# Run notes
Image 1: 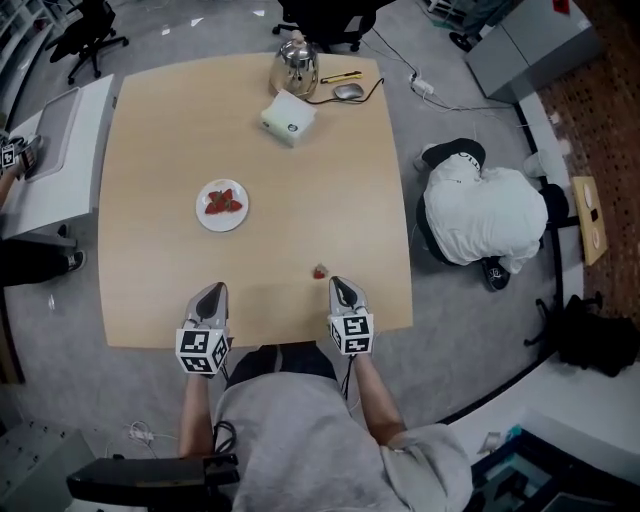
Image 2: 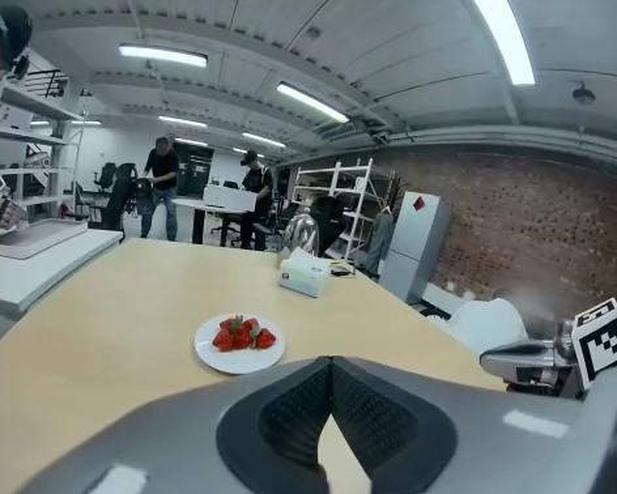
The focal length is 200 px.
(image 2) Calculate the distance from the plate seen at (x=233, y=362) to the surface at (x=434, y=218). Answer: My estimate is 2.51m.
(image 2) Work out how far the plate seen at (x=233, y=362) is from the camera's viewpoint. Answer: It's 0.26m away.
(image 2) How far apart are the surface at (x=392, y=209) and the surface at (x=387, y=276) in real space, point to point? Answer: The distance is about 1.26m.
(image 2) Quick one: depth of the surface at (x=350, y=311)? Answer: It's roughly 0.51m from the lens.
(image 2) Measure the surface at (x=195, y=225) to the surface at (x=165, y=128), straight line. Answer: ~4.56m
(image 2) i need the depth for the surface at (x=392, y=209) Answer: Around 3.17m.
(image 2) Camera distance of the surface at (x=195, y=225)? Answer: Roughly 2.30m from the viewpoint.
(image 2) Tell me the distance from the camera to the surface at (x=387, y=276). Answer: The depth is 2.58m.
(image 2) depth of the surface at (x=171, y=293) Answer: It's 0.41m away.
